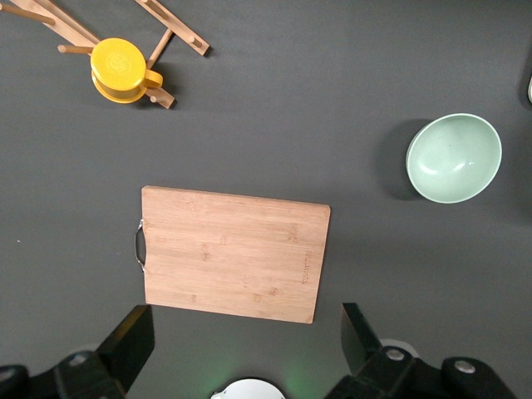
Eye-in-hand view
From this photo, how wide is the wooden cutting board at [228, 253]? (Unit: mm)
325 mm
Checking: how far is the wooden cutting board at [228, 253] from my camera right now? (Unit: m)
0.59 m
